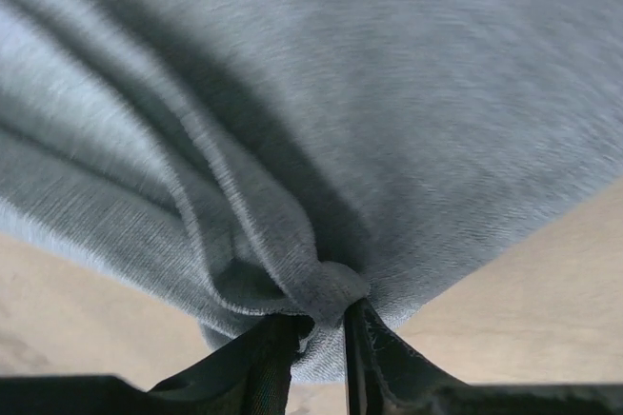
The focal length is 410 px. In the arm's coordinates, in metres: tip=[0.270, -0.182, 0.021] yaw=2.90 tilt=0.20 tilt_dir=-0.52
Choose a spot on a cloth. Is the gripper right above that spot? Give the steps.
Cloth: pixel (282, 156)
Spot straight below the gripper: (324, 301)
Error right in the picture: about -0.009 m
Error up in the picture: about 0.062 m
Picture right, in the arm's axes = (cos(yaw), sin(yaw)) = (cos(2.90), sin(2.90)) = (-0.971, 0.239)
Picture up, in the arm's axes = (-sin(yaw), cos(yaw)) = (-0.239, -0.971)
Move = error right * picture right + error up * picture up = -0.009 * (-0.971, 0.239) + 0.062 * (-0.239, -0.971) = (-0.006, -0.062) m
Target = tip + move = (0.270, -0.182) + (-0.006, -0.062) = (0.264, -0.244) m
Length of the move = sqrt((-0.006)^2 + (-0.062)^2) = 0.062 m
Lined up (within 0.02 m)? 0.062 >= 0.02, so no
